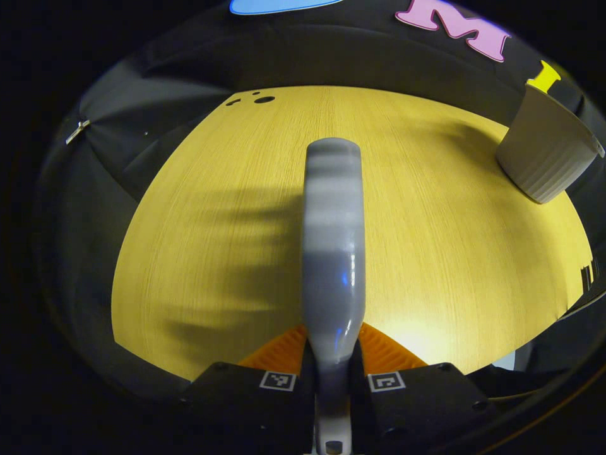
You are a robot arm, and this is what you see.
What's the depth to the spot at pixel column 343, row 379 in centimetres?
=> 8.1 cm.
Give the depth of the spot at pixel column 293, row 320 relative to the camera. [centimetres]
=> 16.1 cm.
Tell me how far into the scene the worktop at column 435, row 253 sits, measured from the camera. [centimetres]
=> 17.6 cm.
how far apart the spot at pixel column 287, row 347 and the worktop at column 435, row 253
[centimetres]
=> 17.5 cm.
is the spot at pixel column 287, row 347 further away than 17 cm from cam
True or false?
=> False.
